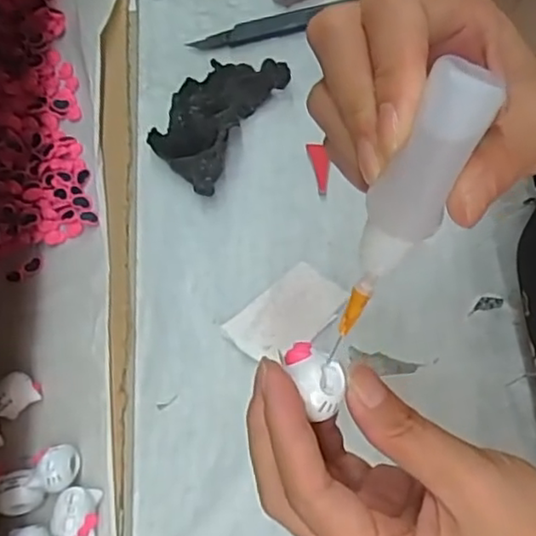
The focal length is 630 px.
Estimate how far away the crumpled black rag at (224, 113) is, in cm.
41.7
